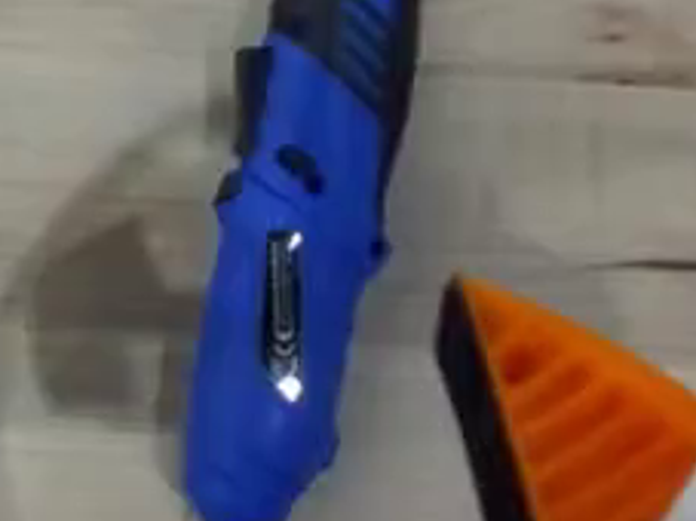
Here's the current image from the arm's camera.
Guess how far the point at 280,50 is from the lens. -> ~34.4 cm.
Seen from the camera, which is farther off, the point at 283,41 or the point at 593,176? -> The point at 593,176.
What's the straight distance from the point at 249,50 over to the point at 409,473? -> ~15.4 cm.
